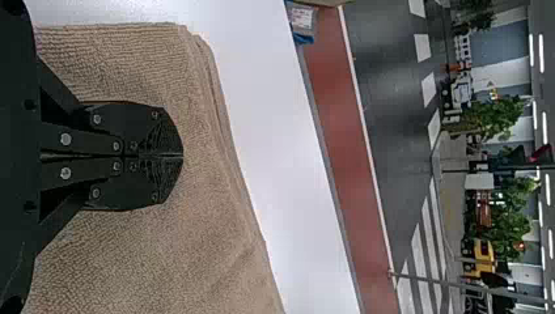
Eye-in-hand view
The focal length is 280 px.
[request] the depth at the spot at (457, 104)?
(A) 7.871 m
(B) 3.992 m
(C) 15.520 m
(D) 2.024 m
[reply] (A) 7.871 m
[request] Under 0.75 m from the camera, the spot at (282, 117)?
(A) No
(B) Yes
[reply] (B) Yes
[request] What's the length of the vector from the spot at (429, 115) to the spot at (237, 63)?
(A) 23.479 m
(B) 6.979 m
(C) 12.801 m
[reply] (B) 6.979 m
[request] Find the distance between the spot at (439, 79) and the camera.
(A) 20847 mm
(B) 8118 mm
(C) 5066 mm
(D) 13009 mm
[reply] (B) 8118 mm
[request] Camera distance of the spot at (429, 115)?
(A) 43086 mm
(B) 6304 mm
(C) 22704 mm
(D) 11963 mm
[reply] (B) 6304 mm
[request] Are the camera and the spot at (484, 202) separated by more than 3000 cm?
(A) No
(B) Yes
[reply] (A) No
